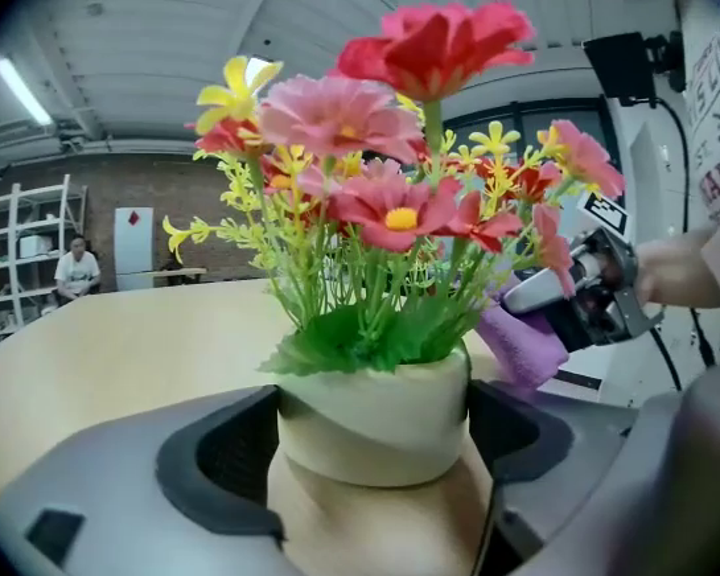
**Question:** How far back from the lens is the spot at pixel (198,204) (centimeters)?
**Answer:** 272.1 centimeters.

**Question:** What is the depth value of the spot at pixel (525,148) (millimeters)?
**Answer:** 1367 millimeters.

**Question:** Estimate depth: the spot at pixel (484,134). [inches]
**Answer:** 67.0 inches.

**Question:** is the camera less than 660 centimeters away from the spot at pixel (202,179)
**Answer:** Yes.

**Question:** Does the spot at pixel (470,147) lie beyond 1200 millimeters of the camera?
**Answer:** Yes.

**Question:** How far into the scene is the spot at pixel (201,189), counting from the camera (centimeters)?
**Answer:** 270.1 centimeters.

